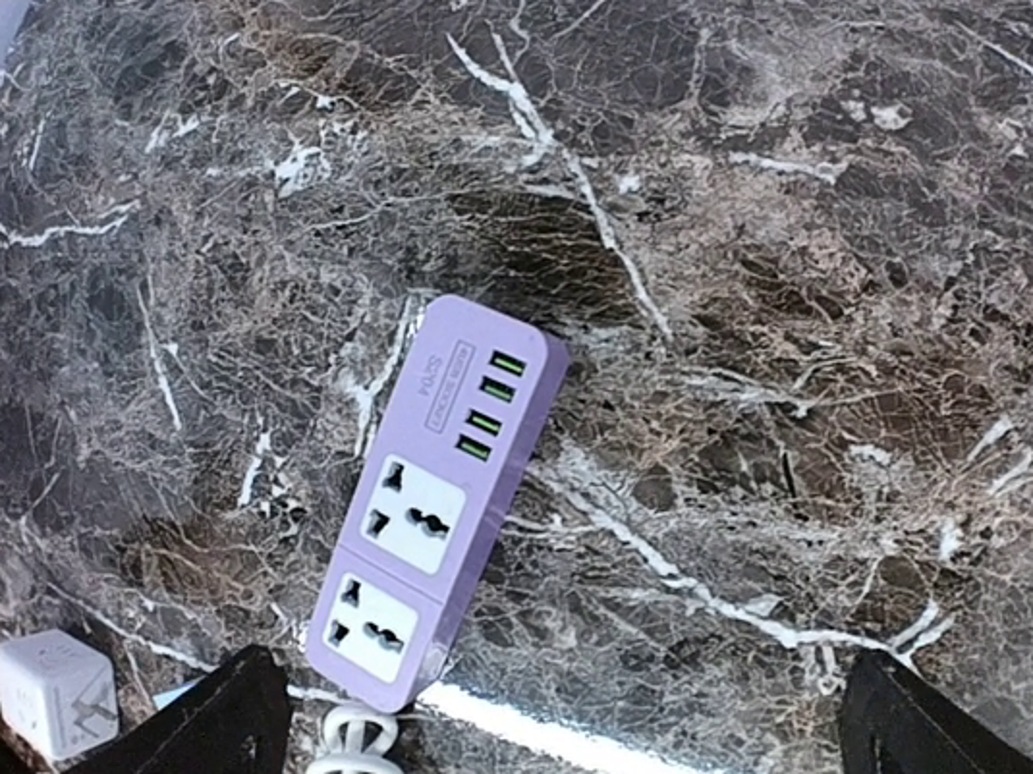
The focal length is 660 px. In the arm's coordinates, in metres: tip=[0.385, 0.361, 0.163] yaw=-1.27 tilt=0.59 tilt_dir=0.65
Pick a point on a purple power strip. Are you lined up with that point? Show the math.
Purple power strip: at (481, 377)
Spot straight below the gripper: (657, 542)
Offset right in the image ≈ -0.057 m
Offset up in the image ≈ 0.060 m
Image right, in the arm's axes = (cos(yaw), sin(yaw)) = (cos(-1.27), sin(-1.27)) = (0.296, -0.955)
Image up, in the arm's axes = (-sin(yaw), cos(yaw)) = (0.955, 0.296)
Move = offset right * image right + offset up * image up = -0.057 * (0.296, -0.955) + 0.060 * (0.955, 0.296) = (0.040, 0.072) m
New position = tip + move = (0.385, 0.361) + (0.040, 0.072) = (0.425, 0.433) m
Length of the move = sqrt(0.040^2 + 0.072^2) = 0.082 m
Lined up (within 0.02 m)? 0.082 >= 0.02, so no
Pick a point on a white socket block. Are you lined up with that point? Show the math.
White socket block: at (56, 686)
Spot straight below the gripper: (657, 542)
Offset right in the image ≈ -0.303 m
Offset up in the image ≈ -0.104 m
Image right, in the arm's axes = (cos(yaw), sin(yaw)) = (cos(-1.27), sin(-1.27)) = (0.296, -0.955)
Image up, in the arm's axes = (-sin(yaw), cos(yaw)) = (0.955, 0.296)
Move = offset right * image right + offset up * image up = -0.303 * (0.296, -0.955) + (-0.104) * (0.955, 0.296) = (-0.189, 0.259) m
New position = tip + move = (0.385, 0.361) + (-0.189, 0.259) = (0.196, 0.620) m
Length of the move = sqrt((-0.189)^2 + 0.259^2) = 0.321 m
Lined up (within 0.02 m)? 0.321 >= 0.02, so no
